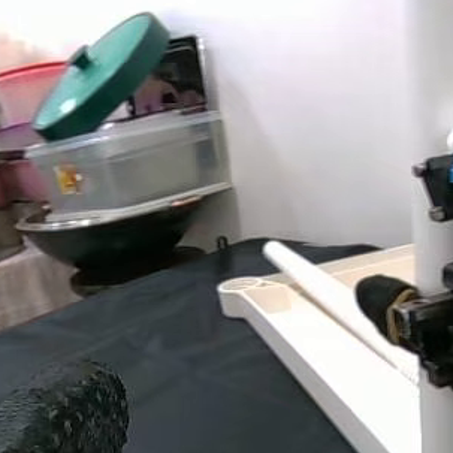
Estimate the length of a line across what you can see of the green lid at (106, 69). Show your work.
Actual size ≈ 26.2 cm
Opposite edges: (42, 134), (156, 20)
Size in the image = sqrt((156 - 42)^2 + (134 - 20)^2) = 161 px
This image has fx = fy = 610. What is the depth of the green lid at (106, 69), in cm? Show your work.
Depth = focal length * actual size / size in the image = 610 * 26.2 / 161 = 99.3 cm
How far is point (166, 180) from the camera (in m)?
1.040
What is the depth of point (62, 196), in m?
1.080
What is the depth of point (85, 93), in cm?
94.4
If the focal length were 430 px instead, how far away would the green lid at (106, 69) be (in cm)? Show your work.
Depth = focal length * actual size / size in the image = 430 * 26.2 / 161 = 70.0 cm
